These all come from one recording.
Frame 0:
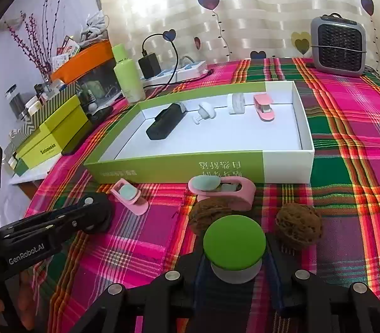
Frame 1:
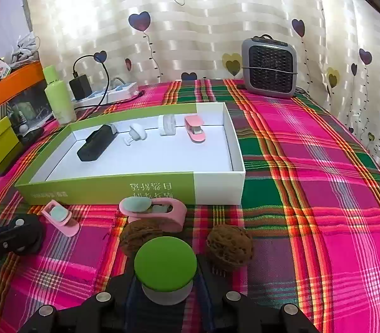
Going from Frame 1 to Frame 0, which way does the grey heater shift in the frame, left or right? Right.
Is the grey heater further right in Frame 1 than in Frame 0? No.
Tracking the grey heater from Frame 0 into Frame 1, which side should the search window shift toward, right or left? Left.
